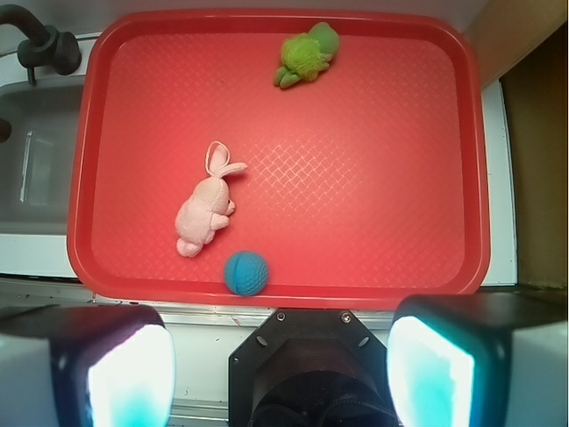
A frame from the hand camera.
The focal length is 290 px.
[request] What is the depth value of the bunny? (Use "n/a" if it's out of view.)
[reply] 11.1 inches
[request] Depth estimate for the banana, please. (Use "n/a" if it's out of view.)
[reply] n/a
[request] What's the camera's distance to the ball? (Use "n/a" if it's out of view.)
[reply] 10.8 inches
